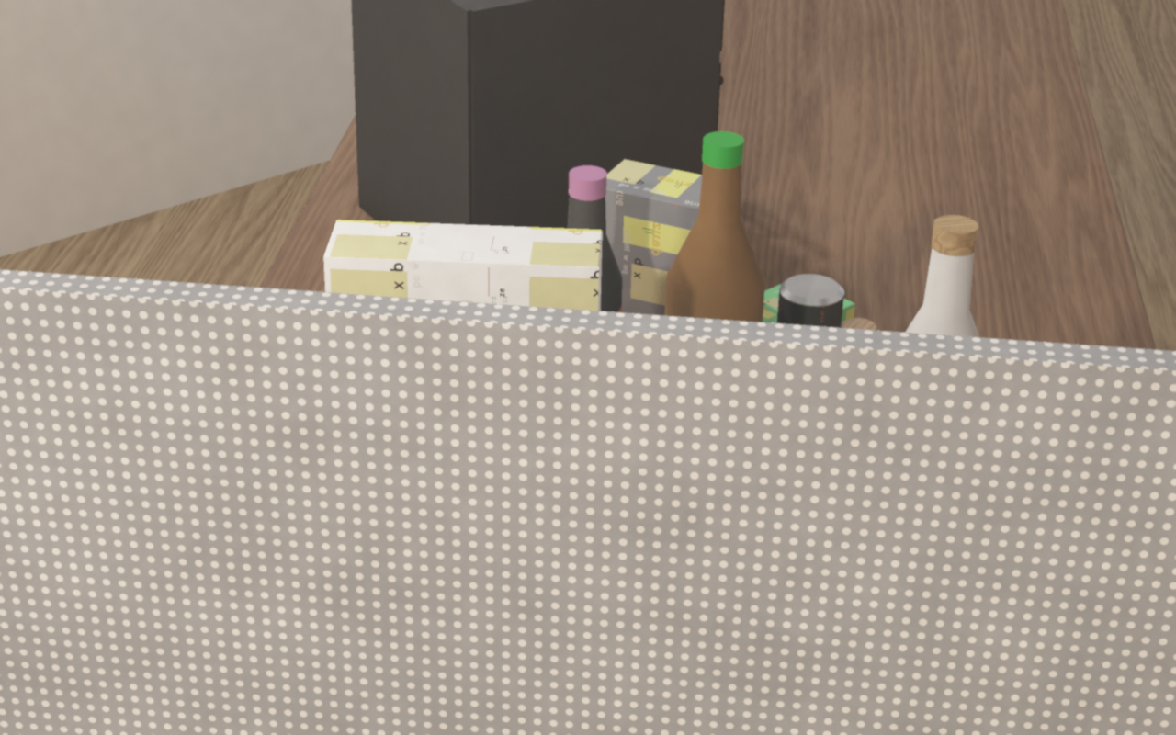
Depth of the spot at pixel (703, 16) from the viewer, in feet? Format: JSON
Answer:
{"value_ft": 6.4}
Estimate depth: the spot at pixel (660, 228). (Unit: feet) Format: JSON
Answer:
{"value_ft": 5.8}
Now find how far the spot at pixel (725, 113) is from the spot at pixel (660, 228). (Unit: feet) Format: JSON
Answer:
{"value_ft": 2.1}
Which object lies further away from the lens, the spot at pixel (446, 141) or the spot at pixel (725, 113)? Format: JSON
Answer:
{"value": "spot at pixel (725, 113)"}
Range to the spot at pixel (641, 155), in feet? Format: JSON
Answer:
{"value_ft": 6.5}
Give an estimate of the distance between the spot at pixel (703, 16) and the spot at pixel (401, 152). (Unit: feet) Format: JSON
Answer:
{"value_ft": 1.1}
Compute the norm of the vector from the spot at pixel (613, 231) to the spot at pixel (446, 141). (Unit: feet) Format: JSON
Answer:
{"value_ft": 0.7}
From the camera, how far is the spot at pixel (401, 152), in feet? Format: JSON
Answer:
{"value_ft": 6.6}
